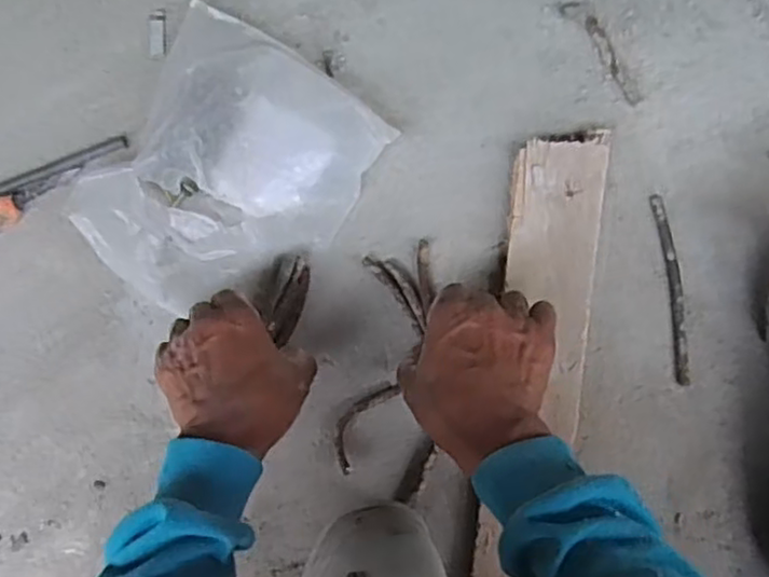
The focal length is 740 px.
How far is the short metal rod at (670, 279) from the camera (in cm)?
51.1
